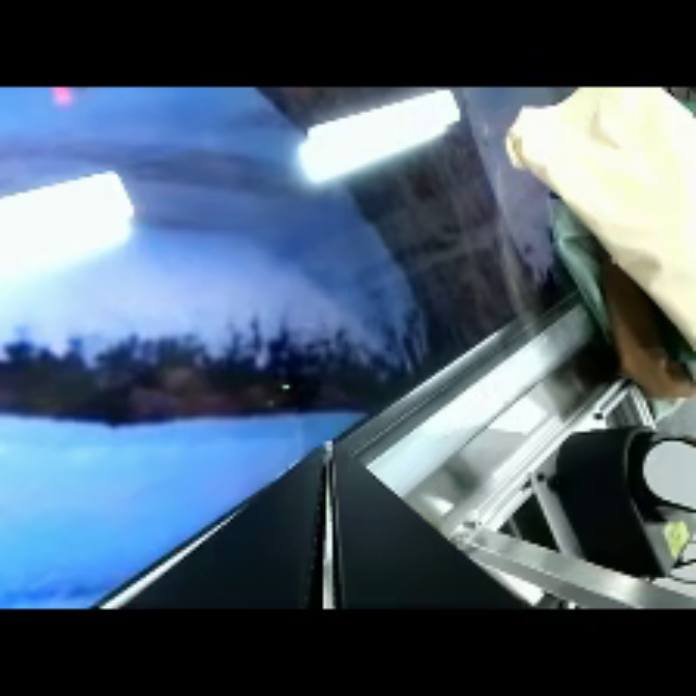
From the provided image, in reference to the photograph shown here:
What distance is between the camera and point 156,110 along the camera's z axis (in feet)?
1.811

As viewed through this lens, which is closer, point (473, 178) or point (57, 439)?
point (57, 439)

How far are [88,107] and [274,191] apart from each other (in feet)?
0.525

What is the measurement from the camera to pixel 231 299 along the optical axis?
0.566 m

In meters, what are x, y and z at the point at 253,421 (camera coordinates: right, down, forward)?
(-0.053, 0.046, 0.559)

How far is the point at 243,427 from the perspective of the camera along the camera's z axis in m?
0.553

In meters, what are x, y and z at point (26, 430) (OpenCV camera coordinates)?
(-0.181, 0.043, 0.453)

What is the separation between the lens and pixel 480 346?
2.440 ft

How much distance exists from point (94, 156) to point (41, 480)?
222 millimetres

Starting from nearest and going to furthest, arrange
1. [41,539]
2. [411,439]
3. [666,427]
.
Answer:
[41,539] → [411,439] → [666,427]

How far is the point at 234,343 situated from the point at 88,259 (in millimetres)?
123

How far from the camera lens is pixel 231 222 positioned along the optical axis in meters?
0.579

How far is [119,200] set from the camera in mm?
520

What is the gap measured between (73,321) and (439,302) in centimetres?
36.3

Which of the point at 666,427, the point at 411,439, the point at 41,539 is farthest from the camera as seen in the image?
the point at 666,427

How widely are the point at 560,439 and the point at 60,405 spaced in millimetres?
482

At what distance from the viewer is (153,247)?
53.2 centimetres

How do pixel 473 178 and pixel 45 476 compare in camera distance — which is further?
pixel 473 178

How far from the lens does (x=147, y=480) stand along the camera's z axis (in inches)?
19.59

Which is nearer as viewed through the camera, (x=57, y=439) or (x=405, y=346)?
(x=57, y=439)

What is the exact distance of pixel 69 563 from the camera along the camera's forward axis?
1.494 feet

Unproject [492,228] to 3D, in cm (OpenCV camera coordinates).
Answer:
(17.9, -14.0, 79.5)

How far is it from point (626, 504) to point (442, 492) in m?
0.165
